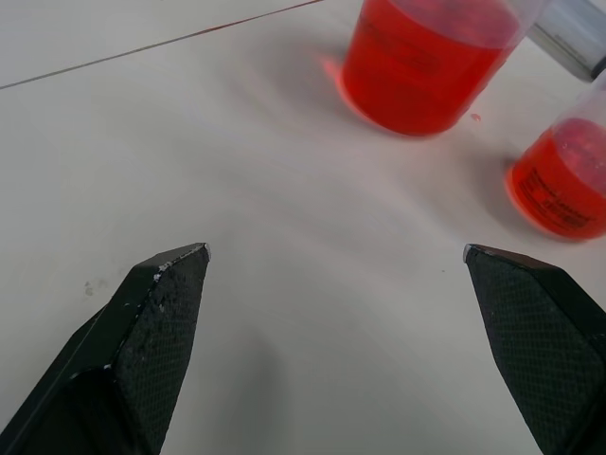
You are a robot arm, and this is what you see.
Please compare pixel (430, 116) and pixel (522, 289) and say which is nearer to the camera. Answer in a sentence.
=> Pixel (522, 289) is in front.
Please compare pixel (521, 367) and pixel (350, 116) and say which is nearer to the camera. Answer in a sentence.
=> Pixel (521, 367) is in front.
Please compare pixel (408, 199) and pixel (224, 24) and say which is nearer to the camera. Answer in a sentence.
=> Pixel (408, 199) is in front.
For this image, determine the depth of pixel (243, 82). No need to be exact. Tell me briefly.
=> Somewhere near 219 millimetres.
I need the actual distance from pixel (522, 289) to pixel (243, 82), not the on-screen one. No need to be exact. Tell me briefly.
=> Somewhere around 191 millimetres.
